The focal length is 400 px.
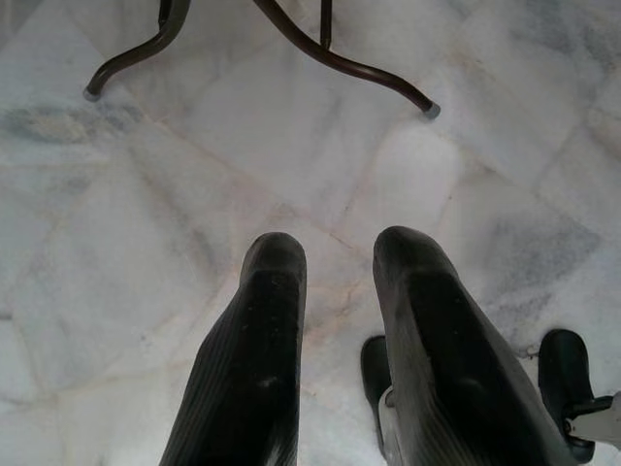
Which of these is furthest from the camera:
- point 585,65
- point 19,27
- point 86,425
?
point 19,27

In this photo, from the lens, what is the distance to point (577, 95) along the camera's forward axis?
0.704m

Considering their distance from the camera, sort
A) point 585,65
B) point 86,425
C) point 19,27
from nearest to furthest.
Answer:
point 86,425, point 585,65, point 19,27

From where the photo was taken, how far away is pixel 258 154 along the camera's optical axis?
0.700 m

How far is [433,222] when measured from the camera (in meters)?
0.667

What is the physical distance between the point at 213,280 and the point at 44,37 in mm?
609

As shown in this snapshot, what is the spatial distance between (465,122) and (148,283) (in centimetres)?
61.6

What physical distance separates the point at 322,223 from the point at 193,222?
223 mm

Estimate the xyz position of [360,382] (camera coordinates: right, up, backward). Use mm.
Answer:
(76, -242, -630)

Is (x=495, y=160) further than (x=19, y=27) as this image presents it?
No

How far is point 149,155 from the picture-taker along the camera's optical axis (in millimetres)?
709

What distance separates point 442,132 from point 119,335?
65.3 cm

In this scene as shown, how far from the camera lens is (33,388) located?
0.646 meters

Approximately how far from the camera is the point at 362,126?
70.1cm

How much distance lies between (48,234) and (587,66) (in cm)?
101.3

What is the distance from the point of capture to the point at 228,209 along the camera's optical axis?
0.685 meters

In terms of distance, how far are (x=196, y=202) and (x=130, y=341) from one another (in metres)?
0.256

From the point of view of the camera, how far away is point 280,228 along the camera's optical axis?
2.211ft

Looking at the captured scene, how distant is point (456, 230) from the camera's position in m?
0.664

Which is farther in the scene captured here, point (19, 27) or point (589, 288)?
point (19, 27)

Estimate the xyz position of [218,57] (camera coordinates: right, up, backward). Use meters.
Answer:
(-0.177, 0.325, -0.741)

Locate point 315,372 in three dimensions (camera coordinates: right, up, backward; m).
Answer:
(0.005, -0.228, -0.635)

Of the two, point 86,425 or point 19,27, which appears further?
point 19,27
